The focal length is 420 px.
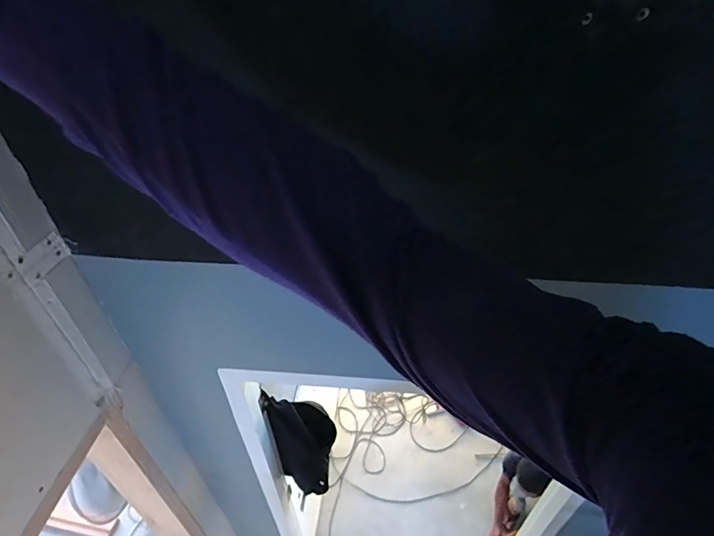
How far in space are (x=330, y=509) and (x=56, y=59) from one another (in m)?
2.871

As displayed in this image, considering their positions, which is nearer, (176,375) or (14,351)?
(14,351)

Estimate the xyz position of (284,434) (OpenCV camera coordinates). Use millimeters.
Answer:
(-203, 464, 1159)

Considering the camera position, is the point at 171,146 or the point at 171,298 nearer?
the point at 171,146

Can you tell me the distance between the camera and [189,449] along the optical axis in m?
1.091

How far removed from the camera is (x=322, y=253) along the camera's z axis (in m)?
0.251

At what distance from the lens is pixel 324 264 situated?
25.3cm

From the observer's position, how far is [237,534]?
1.496 meters

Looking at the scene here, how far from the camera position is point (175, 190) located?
9.43 inches

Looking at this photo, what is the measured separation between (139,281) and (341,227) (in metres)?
0.638

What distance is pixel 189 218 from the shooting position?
0.255m

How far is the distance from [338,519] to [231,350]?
2101mm

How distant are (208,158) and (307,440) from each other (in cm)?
111.0

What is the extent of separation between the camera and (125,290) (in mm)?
755

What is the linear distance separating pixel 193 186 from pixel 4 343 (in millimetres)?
641

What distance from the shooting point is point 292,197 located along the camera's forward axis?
0.245 m

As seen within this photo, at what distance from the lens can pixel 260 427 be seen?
101.6cm

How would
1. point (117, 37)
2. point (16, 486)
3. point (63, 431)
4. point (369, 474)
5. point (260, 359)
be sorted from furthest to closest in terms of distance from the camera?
1. point (369, 474)
2. point (260, 359)
3. point (63, 431)
4. point (16, 486)
5. point (117, 37)

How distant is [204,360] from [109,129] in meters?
0.782

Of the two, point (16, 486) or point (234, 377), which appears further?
point (234, 377)

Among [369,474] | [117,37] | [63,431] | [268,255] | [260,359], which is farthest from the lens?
[369,474]

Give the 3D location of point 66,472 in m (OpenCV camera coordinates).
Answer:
(-0.483, 0.339, 0.690)

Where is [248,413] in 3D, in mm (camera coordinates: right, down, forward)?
(-248, 331, 945)
